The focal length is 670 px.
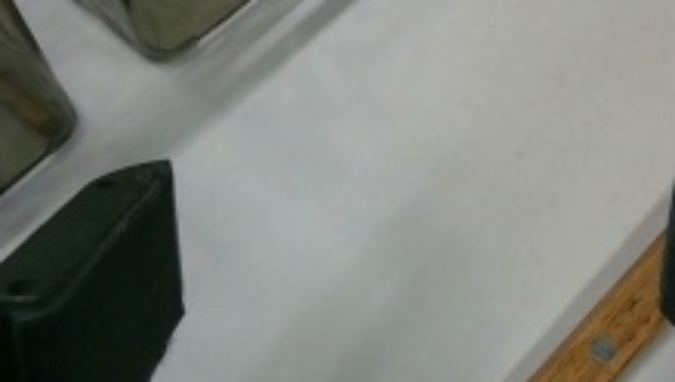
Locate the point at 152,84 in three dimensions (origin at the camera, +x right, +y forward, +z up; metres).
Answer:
(-0.056, 0.204, 0.032)

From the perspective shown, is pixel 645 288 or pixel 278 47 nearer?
pixel 645 288

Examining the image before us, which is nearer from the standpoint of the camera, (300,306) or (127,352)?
(127,352)

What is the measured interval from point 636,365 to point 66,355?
14.2 centimetres

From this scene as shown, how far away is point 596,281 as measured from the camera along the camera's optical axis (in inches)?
6.84

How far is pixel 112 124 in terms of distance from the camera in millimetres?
198

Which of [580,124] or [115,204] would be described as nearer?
[115,204]

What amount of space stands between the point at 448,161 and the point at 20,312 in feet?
0.47

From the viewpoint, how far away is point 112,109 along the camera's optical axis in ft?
0.66

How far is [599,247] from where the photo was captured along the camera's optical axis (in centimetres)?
17.8

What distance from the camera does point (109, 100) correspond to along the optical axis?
0.20 m

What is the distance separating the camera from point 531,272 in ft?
0.58

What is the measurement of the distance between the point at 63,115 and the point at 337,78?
0.260 feet

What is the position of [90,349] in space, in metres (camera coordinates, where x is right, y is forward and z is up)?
(-0.026, 0.072, -0.017)

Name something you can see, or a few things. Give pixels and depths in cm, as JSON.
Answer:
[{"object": "wooden-handled knife", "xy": [580, 365], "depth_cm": 15.4}]

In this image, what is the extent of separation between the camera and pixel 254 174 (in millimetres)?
190

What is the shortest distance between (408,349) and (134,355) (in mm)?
95

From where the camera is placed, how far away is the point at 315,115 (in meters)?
0.20
